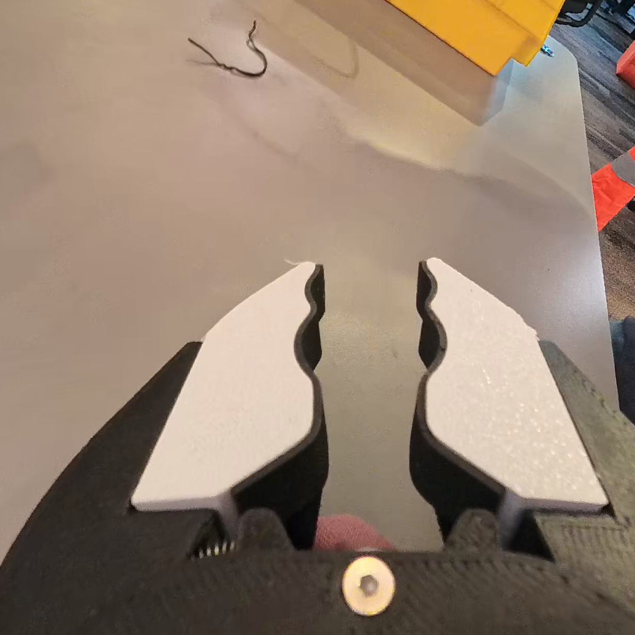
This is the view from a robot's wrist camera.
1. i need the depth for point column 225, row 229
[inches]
7.8
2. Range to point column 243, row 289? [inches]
7.4
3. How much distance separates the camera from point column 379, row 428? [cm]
17.6
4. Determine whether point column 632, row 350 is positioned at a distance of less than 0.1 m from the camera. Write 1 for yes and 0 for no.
0
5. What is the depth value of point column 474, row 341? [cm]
8.8
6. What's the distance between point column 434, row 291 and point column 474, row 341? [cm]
2.2
